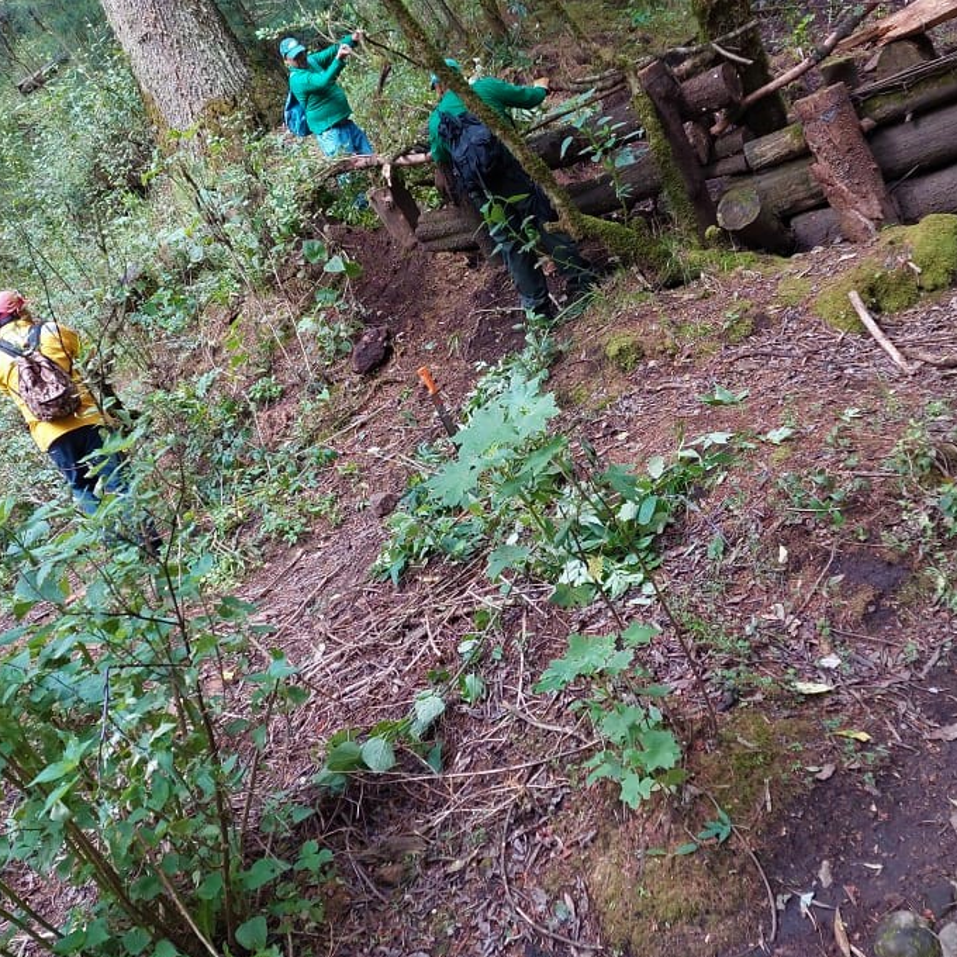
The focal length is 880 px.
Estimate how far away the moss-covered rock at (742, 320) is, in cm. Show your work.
Edges: (723, 339), (761, 308)
Actual span: about 28.3 cm
Span in pixels = sqrt((761 - 723)^2 + (339 - 308)^2) = 49 px
Distance from the camera = focal length * actual span / span in pixels = 880 * 28.3 / 49 = 508.2 cm
